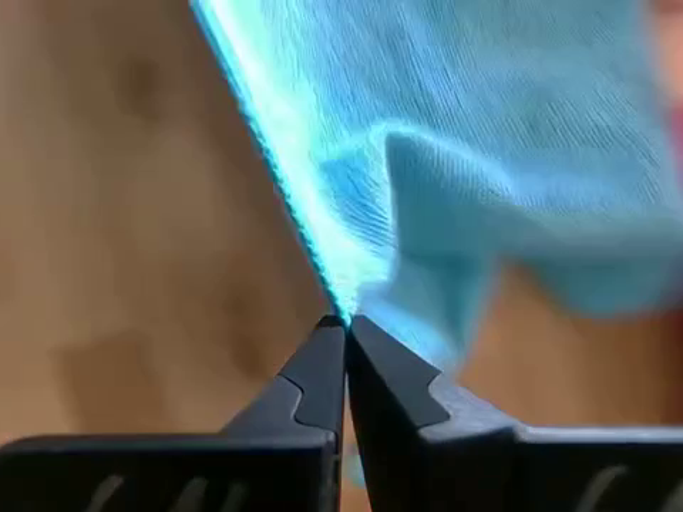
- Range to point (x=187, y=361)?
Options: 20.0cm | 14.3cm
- 20.0cm
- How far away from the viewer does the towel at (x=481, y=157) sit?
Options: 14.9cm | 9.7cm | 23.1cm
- 23.1cm
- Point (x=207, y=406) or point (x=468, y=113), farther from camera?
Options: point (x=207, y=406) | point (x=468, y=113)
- point (x=468, y=113)
